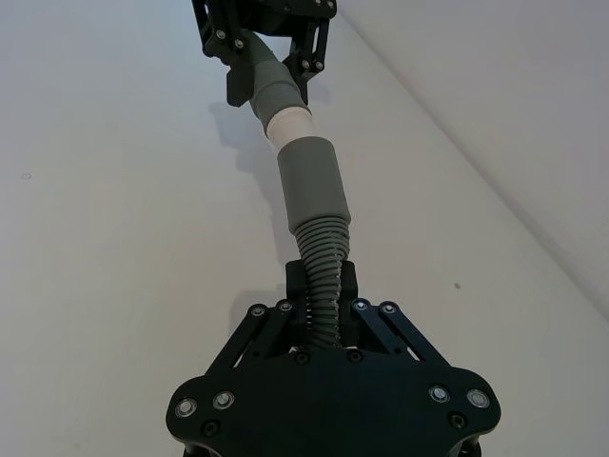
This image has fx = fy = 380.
From where the picture was taken, the spot at pixel (x=501, y=77) is about 48 cm away.
From the viewpoint of this photo, the spot at pixel (x=45, y=365) is 17 cm away.
The straight-line distance between the spot at pixel (x=507, y=270) and the spot at pixel (x=371, y=170) is 17 cm.
From the lens, the spot at pixel (x=507, y=270) is about 37 cm away.
Out of the spot at pixel (x=381, y=263) and the spot at pixel (x=322, y=124), the one further from the camera is the spot at pixel (x=322, y=124).
Going straight from the spot at pixel (x=381, y=263) to the spot at pixel (x=322, y=124) covers 19 cm.
By my estimate, the spot at pixel (x=371, y=170) is 41 cm from the camera.
